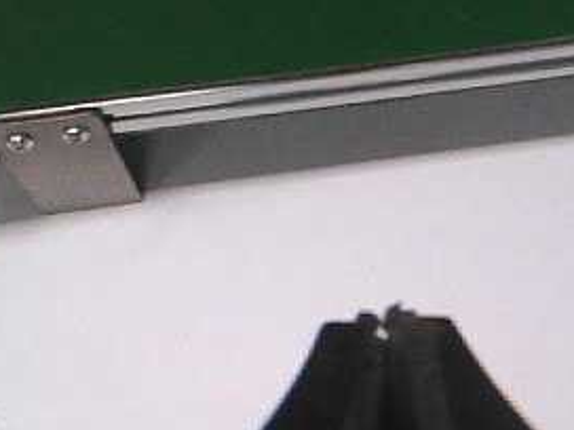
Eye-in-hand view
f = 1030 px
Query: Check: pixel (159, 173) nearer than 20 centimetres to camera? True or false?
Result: False
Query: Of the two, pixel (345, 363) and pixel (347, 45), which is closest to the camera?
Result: pixel (345, 363)
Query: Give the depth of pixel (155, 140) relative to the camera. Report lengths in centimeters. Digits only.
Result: 37.1
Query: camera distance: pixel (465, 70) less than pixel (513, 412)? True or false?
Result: False
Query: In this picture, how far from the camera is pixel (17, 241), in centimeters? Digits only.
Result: 36.1
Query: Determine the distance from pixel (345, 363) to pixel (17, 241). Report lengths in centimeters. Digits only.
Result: 26.8
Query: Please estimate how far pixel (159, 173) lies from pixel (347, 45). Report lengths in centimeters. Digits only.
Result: 9.7
